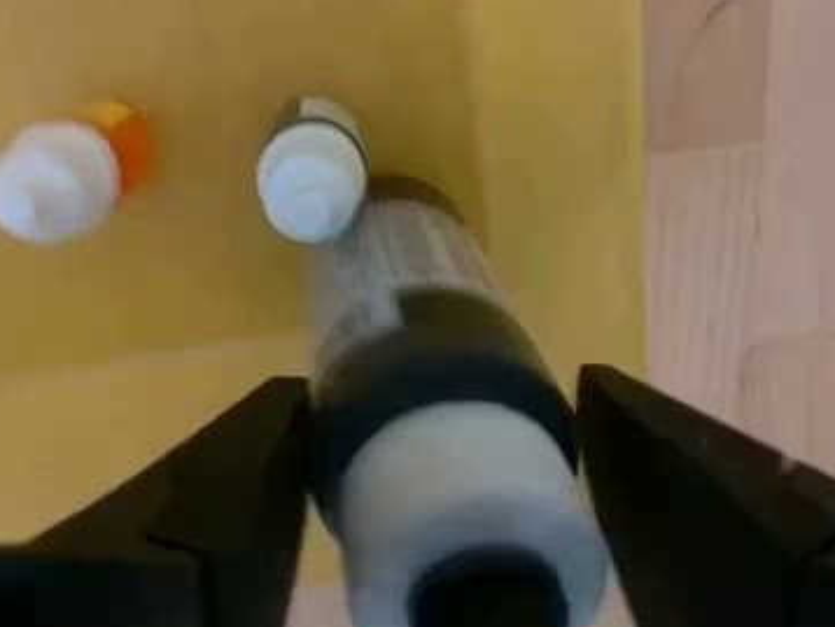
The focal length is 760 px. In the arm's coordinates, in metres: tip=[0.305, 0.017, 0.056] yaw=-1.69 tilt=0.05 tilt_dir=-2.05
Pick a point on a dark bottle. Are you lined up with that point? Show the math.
Dark bottle: pixel (427, 346)
Going straight down, the gripper lands at: (447, 393)
Offset right in the picture ≈ -0.005 m
Offset up in the picture ≈ 0.016 m
Picture right, in the arm's axes = (cos(yaw), sin(yaw)) = (cos(-1.69), sin(-1.69)) = (-0.119, -0.993)
Picture up, in the arm's axes = (-sin(yaw), cos(yaw)) = (0.993, -0.119)
Move = offset right × picture right + offset up × picture up = -0.005 × (-0.119, -0.993) + 0.016 × (0.993, -0.119) = (0.016, 0.003) m
New position = tip + move = (0.305, 0.017) + (0.016, 0.003) = (0.321, 0.020) m
Length of the move = √(0.016² + 0.003²) = 0.016 m
Lined up (within 0.02 m)? 0.016 < 0.02, so yes
